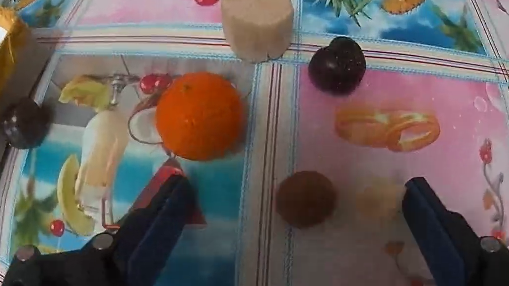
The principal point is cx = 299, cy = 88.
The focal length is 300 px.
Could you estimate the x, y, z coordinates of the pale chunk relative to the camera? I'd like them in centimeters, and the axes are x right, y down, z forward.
(3.5, 4.3, 12.1)
